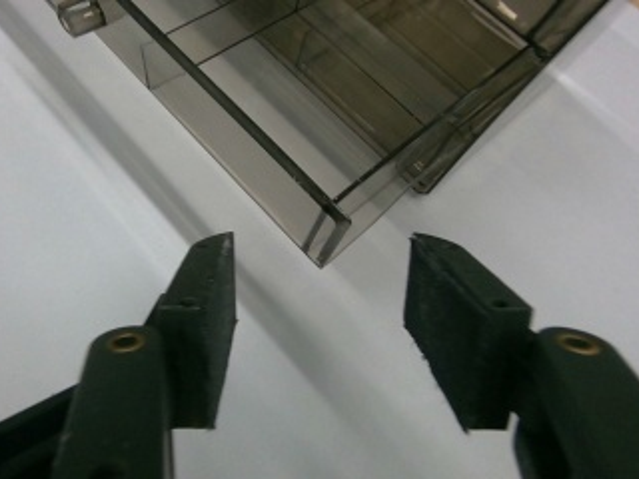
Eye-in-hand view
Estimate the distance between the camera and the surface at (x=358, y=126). About 0.19 m.
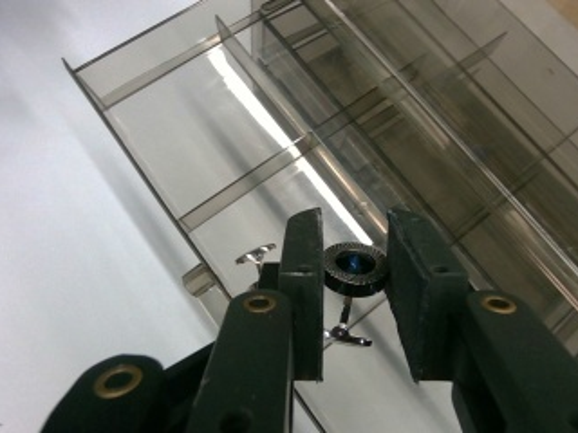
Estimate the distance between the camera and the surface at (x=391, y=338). About 0.22 m.
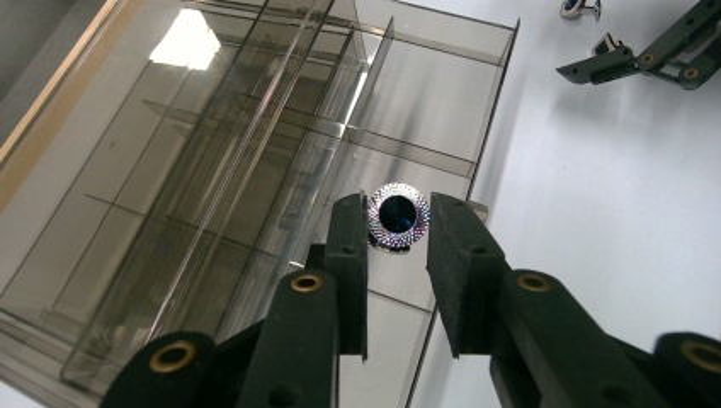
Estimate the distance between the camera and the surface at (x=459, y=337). About 0.08 m.
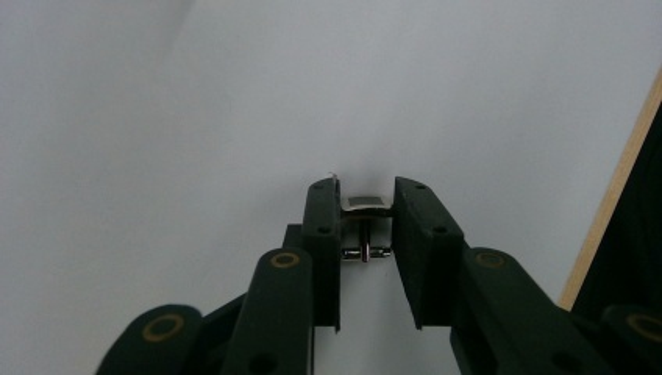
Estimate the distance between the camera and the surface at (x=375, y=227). About 0.10 m.
